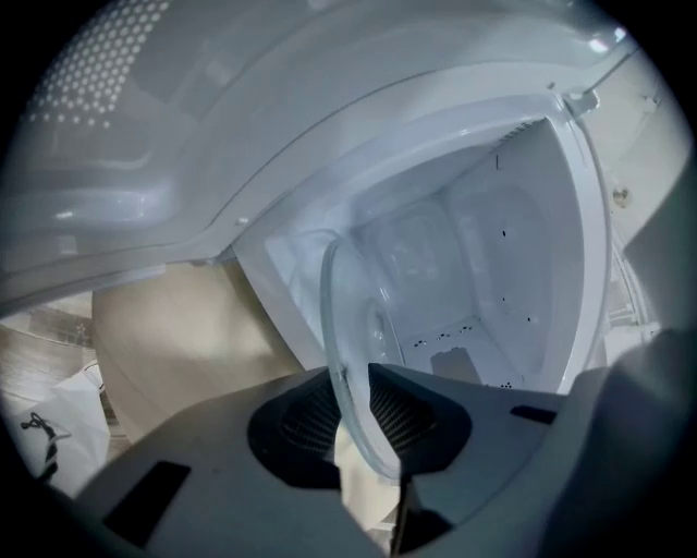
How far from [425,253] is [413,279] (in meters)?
0.055

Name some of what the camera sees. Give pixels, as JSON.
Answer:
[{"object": "clear glass turntable plate", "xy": [350, 326]}]

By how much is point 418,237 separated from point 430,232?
0.025 meters

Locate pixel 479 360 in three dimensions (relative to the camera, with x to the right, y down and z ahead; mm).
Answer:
(219, 132, 223)

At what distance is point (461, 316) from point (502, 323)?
97 mm

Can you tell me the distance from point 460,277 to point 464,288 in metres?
0.026

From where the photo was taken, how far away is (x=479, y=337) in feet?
0.851

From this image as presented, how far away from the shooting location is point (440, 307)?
12.41 inches

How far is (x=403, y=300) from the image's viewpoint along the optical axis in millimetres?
322

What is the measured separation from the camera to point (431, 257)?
0.961 ft

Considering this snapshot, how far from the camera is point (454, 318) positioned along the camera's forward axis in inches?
12.42

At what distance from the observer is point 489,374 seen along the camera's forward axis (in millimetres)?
191

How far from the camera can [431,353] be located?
289mm

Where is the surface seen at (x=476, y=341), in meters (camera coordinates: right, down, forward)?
(0.235, 0.111, 0.256)

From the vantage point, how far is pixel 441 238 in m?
0.280
